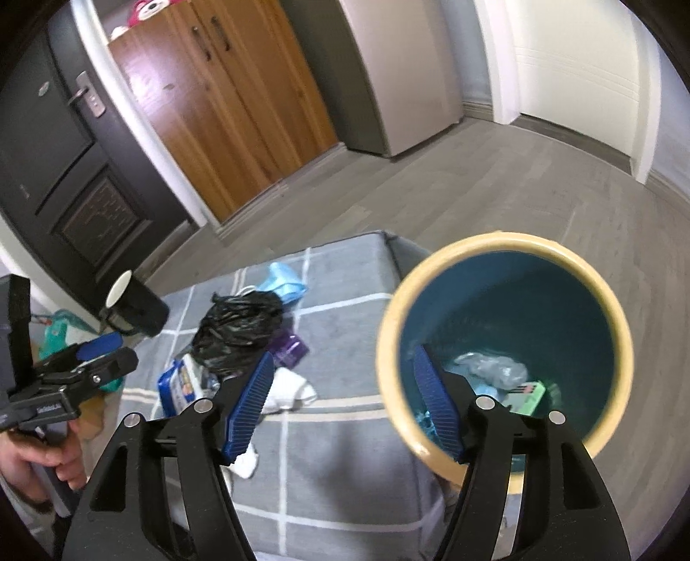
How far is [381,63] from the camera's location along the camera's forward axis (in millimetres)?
652

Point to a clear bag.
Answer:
(492, 367)

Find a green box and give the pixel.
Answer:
[528,395]

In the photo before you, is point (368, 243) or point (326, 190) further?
point (326, 190)

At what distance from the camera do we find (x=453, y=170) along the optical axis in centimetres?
79.6

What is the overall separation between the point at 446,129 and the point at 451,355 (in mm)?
1072

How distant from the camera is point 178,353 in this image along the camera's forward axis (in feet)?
1.18

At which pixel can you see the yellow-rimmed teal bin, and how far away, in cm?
(388,332), 23.5 cm

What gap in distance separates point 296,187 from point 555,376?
3.342 ft

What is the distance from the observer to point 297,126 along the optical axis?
853 mm

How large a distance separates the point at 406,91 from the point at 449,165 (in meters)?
0.33

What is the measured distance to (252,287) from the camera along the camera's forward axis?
15.15 inches

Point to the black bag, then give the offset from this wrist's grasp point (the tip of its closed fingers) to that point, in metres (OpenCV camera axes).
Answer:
(237, 324), offset (-0.116, 0.005, 0.137)

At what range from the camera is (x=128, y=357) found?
0.14m

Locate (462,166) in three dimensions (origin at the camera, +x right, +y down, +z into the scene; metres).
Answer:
(0.410, -0.417, 0.798)

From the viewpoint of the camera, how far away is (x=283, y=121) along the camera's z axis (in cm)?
80.9

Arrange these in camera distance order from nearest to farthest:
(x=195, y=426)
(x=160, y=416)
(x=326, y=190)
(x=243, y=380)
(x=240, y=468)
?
(x=195, y=426) → (x=243, y=380) → (x=240, y=468) → (x=160, y=416) → (x=326, y=190)

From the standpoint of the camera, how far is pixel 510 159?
2.489 ft

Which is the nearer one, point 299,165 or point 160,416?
point 160,416

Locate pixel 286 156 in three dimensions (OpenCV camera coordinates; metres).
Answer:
(-0.221, -0.483, 0.898)

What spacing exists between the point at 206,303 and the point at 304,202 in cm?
63.0
